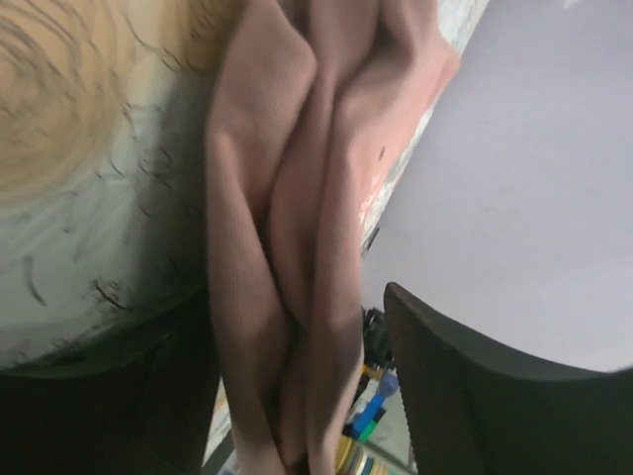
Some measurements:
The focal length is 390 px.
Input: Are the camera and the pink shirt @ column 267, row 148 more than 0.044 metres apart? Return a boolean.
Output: True
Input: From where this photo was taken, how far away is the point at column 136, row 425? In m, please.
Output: 0.071 metres.
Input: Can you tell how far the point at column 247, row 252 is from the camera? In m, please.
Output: 0.092 metres.
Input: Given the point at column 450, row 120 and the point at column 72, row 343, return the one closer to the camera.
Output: The point at column 72, row 343.
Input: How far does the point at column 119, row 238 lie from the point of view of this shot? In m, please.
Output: 0.083 metres.
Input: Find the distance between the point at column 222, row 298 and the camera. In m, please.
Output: 0.096 metres.
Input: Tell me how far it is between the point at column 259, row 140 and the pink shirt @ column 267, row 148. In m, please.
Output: 0.003 metres.
